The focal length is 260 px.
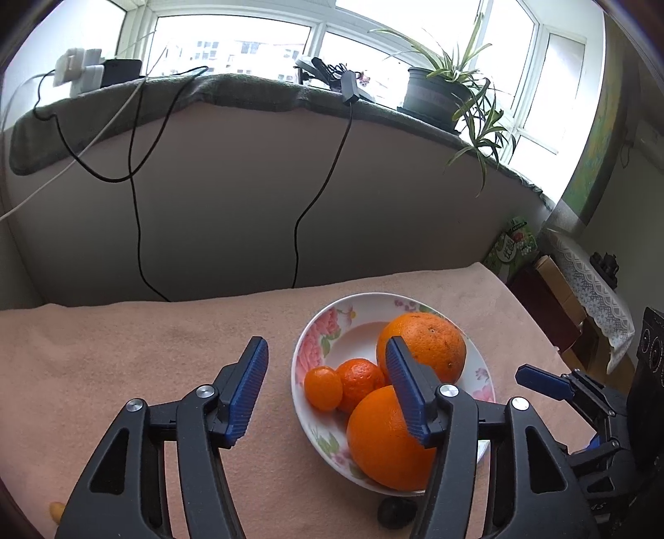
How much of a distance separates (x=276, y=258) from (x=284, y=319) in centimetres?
18.0

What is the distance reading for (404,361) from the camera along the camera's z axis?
0.10 meters

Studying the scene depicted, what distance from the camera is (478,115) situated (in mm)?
291

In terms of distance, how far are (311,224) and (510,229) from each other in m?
0.68

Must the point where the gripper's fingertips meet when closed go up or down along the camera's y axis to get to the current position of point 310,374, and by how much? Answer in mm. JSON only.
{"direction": "down", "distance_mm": 28}

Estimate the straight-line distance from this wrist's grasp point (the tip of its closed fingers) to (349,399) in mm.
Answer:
54

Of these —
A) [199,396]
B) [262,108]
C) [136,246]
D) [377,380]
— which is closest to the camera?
[199,396]

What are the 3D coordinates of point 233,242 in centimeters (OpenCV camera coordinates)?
(-13.3, -4.7, 34.0)

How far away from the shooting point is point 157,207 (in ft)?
0.85

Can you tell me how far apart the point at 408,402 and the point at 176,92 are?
0.33 meters

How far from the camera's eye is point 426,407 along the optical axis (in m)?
0.07

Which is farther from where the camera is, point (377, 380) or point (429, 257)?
point (429, 257)

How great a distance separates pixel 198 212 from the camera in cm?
28.9

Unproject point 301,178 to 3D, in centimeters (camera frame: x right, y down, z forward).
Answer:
(-3.5, -13.1, 32.2)

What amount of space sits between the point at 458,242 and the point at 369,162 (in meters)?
0.39

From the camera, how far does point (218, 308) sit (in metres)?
0.22

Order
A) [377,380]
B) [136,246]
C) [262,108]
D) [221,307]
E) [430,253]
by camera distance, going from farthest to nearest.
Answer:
1. [430,253]
2. [136,246]
3. [262,108]
4. [221,307]
5. [377,380]

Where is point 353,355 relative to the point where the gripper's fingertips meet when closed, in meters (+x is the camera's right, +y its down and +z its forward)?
(0.022, 0.032, 0.076)

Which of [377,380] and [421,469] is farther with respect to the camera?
[377,380]

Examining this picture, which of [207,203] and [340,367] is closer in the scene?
[340,367]

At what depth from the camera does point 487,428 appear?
0.201ft

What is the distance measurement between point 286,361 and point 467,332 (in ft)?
0.72

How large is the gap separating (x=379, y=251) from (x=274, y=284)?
0.21m

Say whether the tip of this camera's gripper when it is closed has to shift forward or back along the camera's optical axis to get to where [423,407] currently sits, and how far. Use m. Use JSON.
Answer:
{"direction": "back", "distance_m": 0.059}

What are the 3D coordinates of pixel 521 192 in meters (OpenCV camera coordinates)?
(0.592, -0.255, 0.582)

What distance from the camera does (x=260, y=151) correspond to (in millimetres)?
276

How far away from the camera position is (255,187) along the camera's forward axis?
30.3 centimetres
